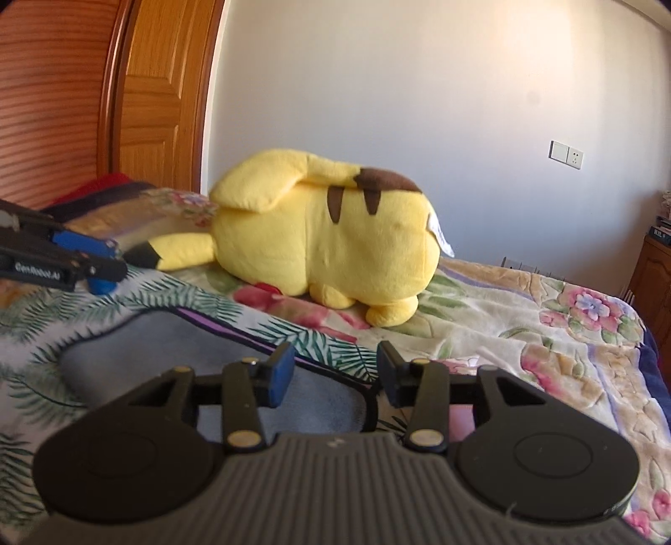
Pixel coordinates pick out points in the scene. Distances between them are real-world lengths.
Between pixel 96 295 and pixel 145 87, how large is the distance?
52.70 inches

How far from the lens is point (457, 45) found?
1043 mm

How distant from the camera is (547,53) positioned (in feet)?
2.91

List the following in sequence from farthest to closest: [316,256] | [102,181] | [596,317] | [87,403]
[102,181]
[596,317]
[316,256]
[87,403]

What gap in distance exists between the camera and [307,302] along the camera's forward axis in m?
0.48

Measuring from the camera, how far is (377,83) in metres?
1.24

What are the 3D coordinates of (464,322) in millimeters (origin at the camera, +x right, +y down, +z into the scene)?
(213, 80, 482)

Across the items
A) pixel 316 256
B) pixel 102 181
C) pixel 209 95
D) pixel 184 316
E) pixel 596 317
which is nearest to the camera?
pixel 184 316

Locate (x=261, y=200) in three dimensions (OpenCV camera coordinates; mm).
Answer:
(-111, -109, 438)

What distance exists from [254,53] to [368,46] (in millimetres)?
649

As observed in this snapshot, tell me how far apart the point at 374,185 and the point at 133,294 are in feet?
1.27

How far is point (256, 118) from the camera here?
59.35 inches

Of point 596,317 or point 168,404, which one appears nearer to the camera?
point 168,404

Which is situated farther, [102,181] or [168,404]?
[102,181]

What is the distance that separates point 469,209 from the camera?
4.287ft

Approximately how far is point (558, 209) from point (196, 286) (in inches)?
56.72

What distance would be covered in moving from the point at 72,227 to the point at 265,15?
5.082 feet

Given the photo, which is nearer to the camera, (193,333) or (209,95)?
(193,333)

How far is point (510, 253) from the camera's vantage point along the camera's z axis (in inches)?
50.96

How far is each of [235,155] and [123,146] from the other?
67.6cm

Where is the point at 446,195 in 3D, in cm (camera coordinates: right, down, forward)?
(49.7, -36.2, 132.5)

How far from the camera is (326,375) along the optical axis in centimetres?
30.1

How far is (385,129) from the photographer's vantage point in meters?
1.32
